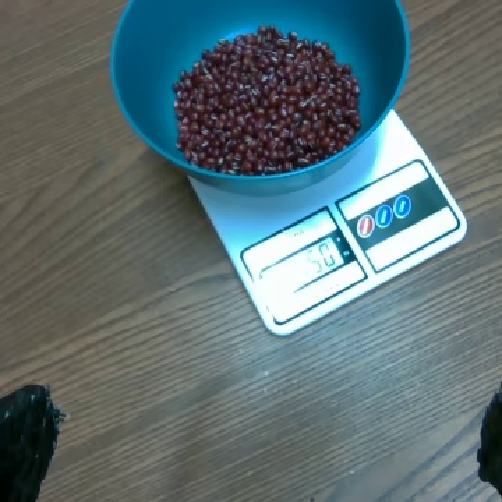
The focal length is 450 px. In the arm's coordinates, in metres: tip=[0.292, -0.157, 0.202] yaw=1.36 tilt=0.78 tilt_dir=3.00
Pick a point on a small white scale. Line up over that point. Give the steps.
Small white scale: pixel (320, 241)
Spot straight below the gripper: (294, 405)
Error right in the picture ~ 0.017 m
Error up in the picture ~ 0.104 m
Picture right, in the arm's axes = (cos(yaw), sin(yaw)) = (cos(1.36), sin(1.36)) = (0.209, 0.978)
Picture up, in the arm's axes = (-sin(yaw), cos(yaw)) = (-0.978, 0.209)
Move = error right * picture right + error up * picture up = 0.017 * (0.209, 0.978) + 0.104 * (-0.978, 0.209) = (-0.098, 0.038) m
Goal = tip + move = (0.292, -0.157) + (-0.098, 0.038) = (0.194, -0.119) m
Length of the move = sqrt((-0.098)**2 + 0.038**2) = 0.105 m
Lined up before the move (within 0.02 m)? 0.105 >= 0.02, so no
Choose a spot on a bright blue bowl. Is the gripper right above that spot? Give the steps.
Bright blue bowl: pixel (170, 28)
Spot straight below the gripper: (294, 405)
Error right in the picture ~ -0.079 m
Error up in the picture ~ 0.232 m
Picture right, in the arm's axes = (cos(yaw), sin(yaw)) = (cos(1.36), sin(1.36)) = (0.209, 0.978)
Picture up, in the arm's axes = (-sin(yaw), cos(yaw)) = (-0.978, 0.209)
Move = error right * picture right + error up * picture up = -0.079 * (0.209, 0.978) + 0.232 * (-0.978, 0.209) = (-0.243, -0.029) m
Goal = tip + move = (0.292, -0.157) + (-0.243, -0.029) = (0.049, -0.186) m
Length of the move = sqrt((-0.243)**2 + (-0.029)**2) = 0.245 m
Lined up (within 0.02 m)? 0.245 >= 0.02, so no
